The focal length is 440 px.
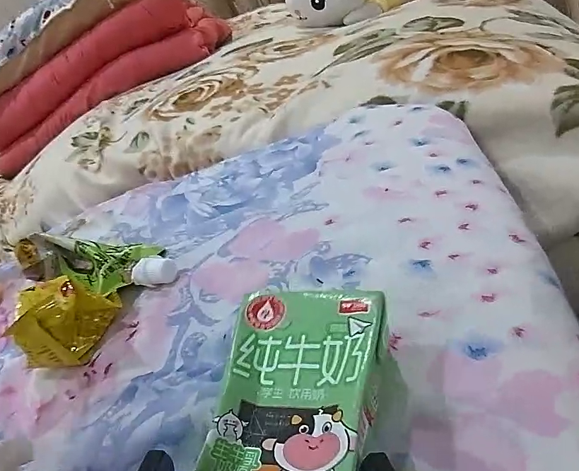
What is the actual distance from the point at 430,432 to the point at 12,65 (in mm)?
1013

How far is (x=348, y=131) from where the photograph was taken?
34.2cm

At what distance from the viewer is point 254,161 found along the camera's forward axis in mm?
356

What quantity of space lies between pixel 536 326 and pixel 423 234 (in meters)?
0.077

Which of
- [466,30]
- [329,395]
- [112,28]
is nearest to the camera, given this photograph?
[329,395]

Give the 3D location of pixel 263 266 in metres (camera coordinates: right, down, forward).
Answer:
(-0.014, 0.017, 0.230)

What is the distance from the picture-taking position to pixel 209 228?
28.8cm

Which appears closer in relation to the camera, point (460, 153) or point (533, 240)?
point (533, 240)

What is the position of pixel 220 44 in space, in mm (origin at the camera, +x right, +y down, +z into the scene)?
(-154, -471, 974)

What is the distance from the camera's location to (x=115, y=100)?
0.755m

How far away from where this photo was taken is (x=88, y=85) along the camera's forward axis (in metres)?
0.802

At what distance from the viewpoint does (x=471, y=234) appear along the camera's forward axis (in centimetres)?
19.3

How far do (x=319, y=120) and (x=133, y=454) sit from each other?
34.3 cm

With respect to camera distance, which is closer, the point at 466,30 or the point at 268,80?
the point at 466,30

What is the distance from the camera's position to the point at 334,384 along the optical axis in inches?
4.49

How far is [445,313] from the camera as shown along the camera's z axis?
0.526ft

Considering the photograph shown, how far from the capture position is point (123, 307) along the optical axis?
0.251 meters

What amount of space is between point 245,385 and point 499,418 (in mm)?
81

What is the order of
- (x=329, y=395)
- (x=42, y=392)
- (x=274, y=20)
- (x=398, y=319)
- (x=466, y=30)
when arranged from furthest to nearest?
(x=274, y=20) > (x=466, y=30) > (x=42, y=392) > (x=398, y=319) > (x=329, y=395)

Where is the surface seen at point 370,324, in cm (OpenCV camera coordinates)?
(2.4, 2.6, 12.6)

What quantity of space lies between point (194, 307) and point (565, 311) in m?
0.177

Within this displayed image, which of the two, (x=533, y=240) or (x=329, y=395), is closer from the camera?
(x=329, y=395)

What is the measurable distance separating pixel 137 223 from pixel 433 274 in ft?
0.832
